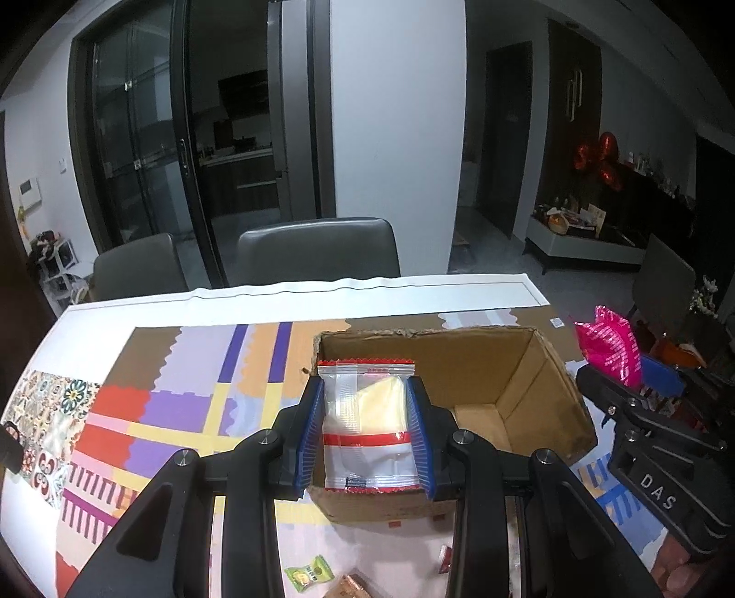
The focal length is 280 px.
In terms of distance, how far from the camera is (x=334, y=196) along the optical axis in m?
1.23

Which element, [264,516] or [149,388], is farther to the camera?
[149,388]

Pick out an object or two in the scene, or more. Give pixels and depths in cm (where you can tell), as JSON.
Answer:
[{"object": "green candy", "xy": [308, 572]}, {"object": "pink bag", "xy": [611, 349]}, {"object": "clear snack packet", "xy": [362, 414]}, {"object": "open cardboard box", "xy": [546, 382], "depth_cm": 24.3}]

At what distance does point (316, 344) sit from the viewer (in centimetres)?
24.8

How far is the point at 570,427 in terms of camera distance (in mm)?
194

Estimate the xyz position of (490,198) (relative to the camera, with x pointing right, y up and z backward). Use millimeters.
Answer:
(1477, 1324, -2860)

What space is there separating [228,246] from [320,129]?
5.757 feet

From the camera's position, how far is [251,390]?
38.8 centimetres

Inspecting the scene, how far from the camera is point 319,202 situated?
4.077 ft

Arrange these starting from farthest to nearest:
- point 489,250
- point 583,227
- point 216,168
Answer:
point 216,168 > point 489,250 > point 583,227

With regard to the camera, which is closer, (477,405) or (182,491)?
(182,491)

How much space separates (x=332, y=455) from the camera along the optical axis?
0.11 m

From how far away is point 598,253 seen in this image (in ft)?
6.17

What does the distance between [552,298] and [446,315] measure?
1.80 metres

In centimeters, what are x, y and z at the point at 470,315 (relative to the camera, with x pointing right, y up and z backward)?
(20.6, -0.5, -51.8)

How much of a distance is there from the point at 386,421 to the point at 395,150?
126.0 centimetres

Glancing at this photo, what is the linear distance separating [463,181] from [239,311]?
3361 millimetres

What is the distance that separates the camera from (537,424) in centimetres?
25.0
